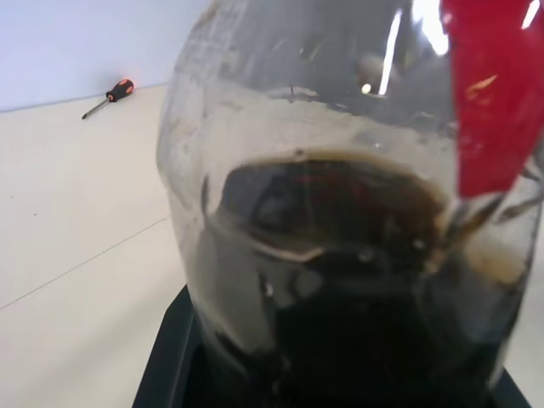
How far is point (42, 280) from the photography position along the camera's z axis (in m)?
0.258

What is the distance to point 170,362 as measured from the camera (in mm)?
65

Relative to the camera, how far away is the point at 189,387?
0.061m

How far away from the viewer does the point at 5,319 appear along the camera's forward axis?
0.752 feet

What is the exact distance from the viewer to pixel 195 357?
0.066 metres

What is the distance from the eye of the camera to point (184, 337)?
0.068 m

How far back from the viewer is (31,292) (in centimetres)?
24.9

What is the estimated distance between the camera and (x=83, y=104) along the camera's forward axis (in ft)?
1.867
